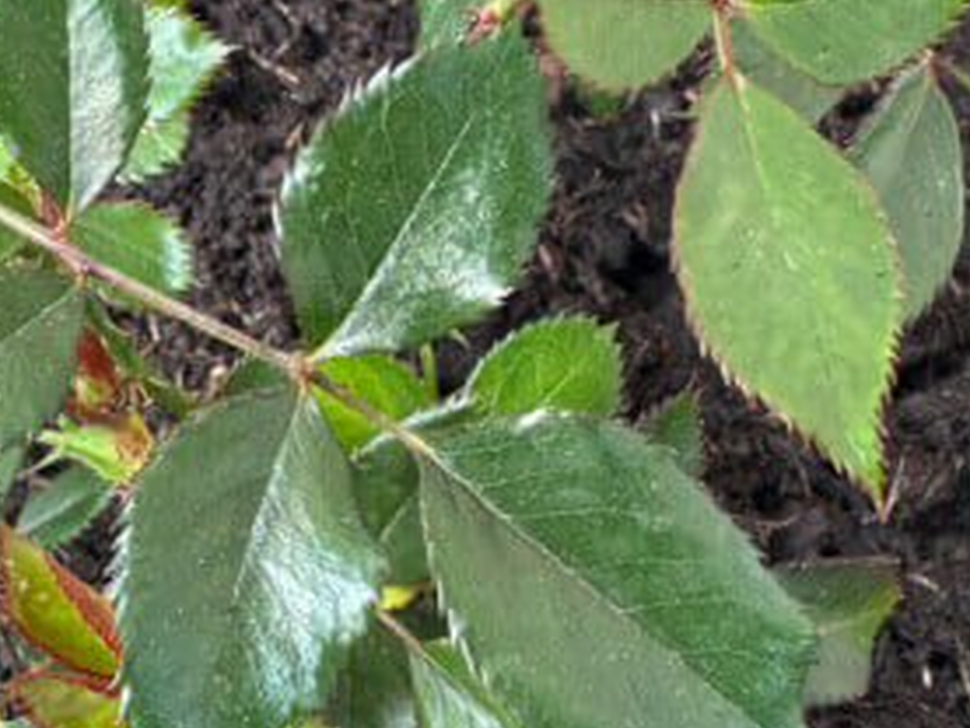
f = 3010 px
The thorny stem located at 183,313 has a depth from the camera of 29 cm.
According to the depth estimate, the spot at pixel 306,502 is 27 cm from the camera.
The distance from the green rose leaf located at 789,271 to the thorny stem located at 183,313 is 6 cm.
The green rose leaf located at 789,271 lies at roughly 27 cm from the camera.
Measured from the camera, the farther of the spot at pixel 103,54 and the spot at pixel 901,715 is the spot at pixel 901,715.
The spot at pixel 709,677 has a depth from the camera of 27 cm.
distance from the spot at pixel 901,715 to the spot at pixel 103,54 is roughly 19 cm
